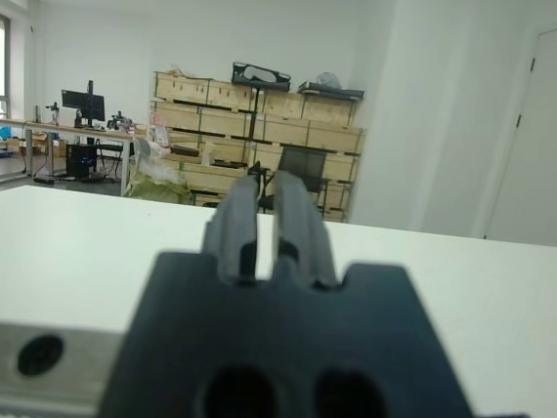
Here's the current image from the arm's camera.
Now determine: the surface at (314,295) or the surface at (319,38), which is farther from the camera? surface at (319,38)
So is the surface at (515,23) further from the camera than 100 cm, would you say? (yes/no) Yes.
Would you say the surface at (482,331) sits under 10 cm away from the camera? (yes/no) No.
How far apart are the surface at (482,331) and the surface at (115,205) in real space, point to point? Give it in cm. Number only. 63.5
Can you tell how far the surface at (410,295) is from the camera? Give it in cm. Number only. 6.2
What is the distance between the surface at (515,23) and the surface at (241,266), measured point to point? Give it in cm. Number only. 320.2
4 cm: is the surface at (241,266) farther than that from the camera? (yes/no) Yes.
